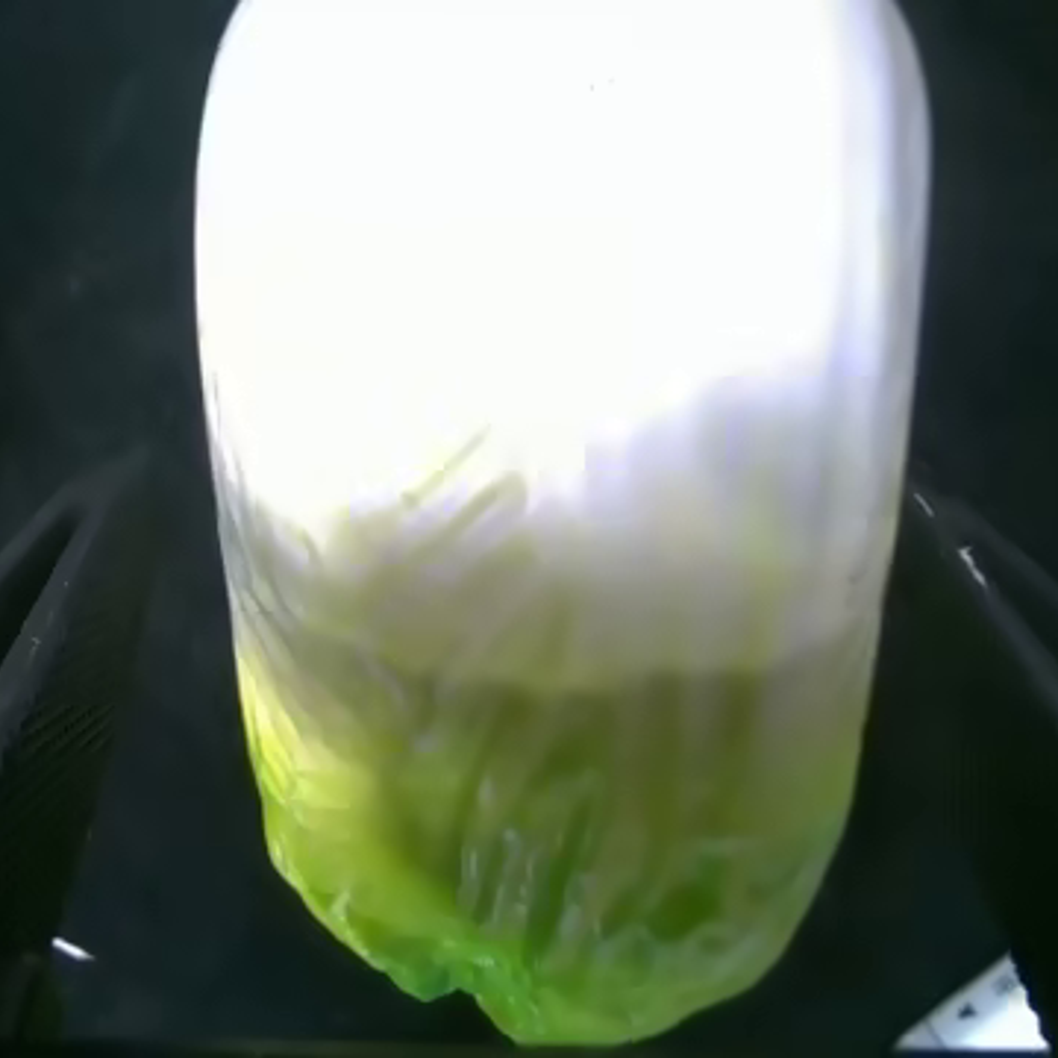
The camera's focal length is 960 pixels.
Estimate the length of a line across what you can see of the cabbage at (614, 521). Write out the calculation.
True span: about 6.9 cm
Endpoints: (221, 521), (891, 521)
Span in pixels = 891 - 221 = 670 px
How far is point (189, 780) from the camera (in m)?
0.18
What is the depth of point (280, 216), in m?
0.09
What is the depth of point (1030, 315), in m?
0.14
